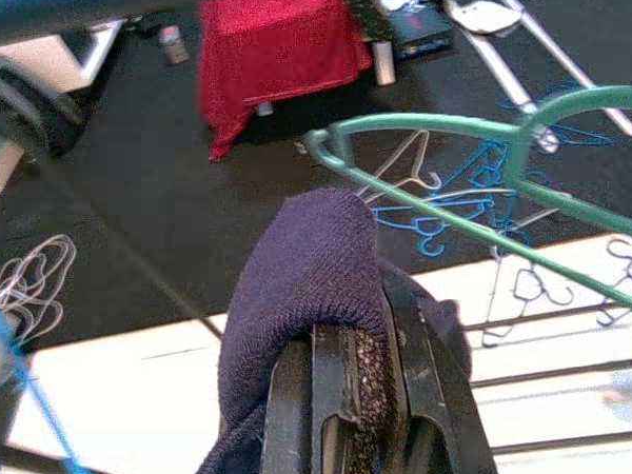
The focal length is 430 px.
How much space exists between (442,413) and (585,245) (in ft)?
3.56

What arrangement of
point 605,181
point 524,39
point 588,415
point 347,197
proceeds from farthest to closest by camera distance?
point 524,39, point 605,181, point 588,415, point 347,197

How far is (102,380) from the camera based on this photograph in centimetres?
103.1

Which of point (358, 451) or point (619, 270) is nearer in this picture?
point (358, 451)

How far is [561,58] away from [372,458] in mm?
1635

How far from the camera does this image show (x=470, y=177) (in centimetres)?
115.8

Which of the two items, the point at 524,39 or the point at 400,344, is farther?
the point at 524,39

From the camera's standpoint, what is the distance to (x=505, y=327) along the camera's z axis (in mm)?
905

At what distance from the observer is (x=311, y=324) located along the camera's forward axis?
3.12 inches

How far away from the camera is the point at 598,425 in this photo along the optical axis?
770mm

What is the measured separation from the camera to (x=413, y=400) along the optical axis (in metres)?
0.07

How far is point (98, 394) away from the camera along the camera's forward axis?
1013 mm

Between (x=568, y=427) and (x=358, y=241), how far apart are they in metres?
0.88

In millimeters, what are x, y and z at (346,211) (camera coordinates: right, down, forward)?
(7, -6, 107)

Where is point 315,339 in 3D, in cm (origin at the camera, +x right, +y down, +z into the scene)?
(0.0, 1.8, 7.6)

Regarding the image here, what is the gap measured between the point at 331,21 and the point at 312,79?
6.31 inches

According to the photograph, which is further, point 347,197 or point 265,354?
point 347,197

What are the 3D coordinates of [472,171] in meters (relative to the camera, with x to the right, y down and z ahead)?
(0.427, -0.181, 1.170)

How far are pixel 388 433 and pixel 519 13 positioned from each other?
73.93 inches

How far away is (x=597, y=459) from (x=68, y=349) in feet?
3.88

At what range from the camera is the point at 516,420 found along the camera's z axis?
31.46 inches

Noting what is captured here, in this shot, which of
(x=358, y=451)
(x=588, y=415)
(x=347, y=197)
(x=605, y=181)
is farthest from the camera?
(x=605, y=181)

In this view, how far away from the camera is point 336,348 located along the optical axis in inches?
2.97
